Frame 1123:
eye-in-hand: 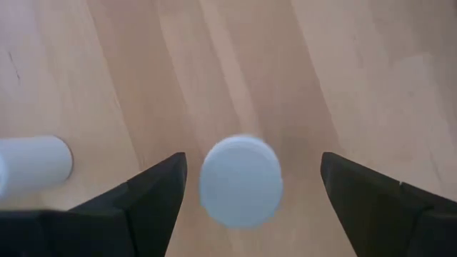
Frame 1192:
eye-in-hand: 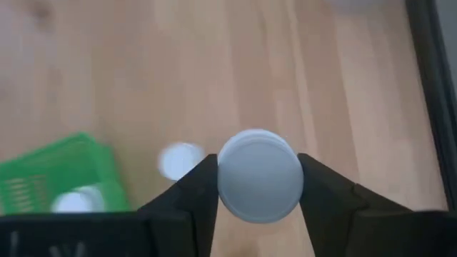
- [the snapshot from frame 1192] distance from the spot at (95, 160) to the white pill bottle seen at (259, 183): 23.5 centimeters.
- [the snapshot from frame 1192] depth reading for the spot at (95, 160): 26.2 centimeters.
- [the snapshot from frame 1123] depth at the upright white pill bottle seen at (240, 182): 9.4 centimeters.
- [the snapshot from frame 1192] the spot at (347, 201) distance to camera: 6.1 centimeters.
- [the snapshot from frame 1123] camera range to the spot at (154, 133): 16.7 centimeters.
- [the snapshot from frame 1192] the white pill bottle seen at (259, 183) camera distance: 9.3 centimeters.
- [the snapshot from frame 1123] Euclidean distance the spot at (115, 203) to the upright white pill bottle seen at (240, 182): 4.8 centimeters.
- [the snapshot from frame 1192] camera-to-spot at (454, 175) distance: 27.8 centimeters.
